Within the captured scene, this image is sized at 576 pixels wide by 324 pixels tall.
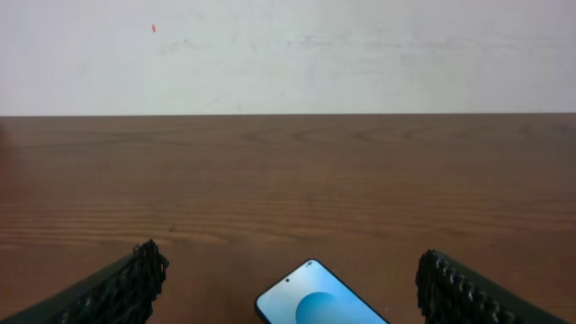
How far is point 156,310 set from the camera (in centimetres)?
25.0

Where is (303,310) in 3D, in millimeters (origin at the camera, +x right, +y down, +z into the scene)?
(11, 124, 243)

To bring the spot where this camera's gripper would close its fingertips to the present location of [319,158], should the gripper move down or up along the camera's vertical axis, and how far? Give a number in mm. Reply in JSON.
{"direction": "up", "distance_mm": 39}

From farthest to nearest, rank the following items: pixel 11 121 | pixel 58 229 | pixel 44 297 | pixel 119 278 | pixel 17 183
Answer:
pixel 11 121, pixel 17 183, pixel 58 229, pixel 44 297, pixel 119 278

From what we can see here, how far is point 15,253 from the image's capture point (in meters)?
0.30

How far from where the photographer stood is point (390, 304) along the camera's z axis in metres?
0.26

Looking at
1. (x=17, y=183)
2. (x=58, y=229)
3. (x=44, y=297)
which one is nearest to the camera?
(x=44, y=297)

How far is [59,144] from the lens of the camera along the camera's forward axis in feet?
1.63

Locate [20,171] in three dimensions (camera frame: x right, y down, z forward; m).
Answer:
(-0.397, 0.014, 0.424)

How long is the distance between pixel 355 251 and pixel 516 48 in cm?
56.4

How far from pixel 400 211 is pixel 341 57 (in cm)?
33.4

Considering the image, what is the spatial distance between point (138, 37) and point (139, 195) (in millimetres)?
317

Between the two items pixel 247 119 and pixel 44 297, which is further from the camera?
pixel 247 119

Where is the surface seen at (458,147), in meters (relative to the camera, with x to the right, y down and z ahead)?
(0.294, -0.026, 0.508)

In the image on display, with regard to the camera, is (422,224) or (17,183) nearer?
(422,224)

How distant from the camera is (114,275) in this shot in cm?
7.8

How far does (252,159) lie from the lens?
463 millimetres

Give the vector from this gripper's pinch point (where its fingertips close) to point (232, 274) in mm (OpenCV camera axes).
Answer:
(-55, 75, 188)

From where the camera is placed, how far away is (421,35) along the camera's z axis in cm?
55.2

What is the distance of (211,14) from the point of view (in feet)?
1.69

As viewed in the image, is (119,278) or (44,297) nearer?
(119,278)

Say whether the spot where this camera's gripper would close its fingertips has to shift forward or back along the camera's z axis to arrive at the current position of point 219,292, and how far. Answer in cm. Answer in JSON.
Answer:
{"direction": "forward", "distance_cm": 17.1}

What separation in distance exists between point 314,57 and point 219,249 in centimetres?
40.7

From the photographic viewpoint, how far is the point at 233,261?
29.5cm

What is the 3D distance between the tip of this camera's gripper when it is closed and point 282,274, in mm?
202

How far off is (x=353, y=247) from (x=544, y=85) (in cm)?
62.2

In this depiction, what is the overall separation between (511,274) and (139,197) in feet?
1.41
